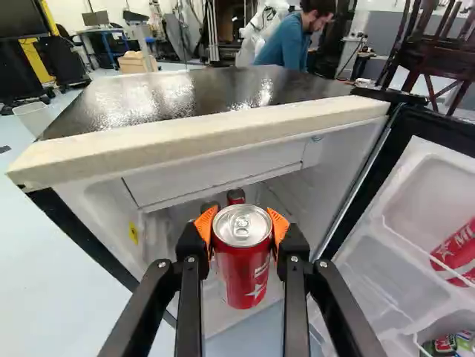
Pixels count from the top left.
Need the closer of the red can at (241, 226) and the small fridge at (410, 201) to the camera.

red can

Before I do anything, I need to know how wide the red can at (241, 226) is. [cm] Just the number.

4.9

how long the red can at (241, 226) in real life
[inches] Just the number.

4.2

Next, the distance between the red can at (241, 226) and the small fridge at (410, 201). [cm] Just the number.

29.0

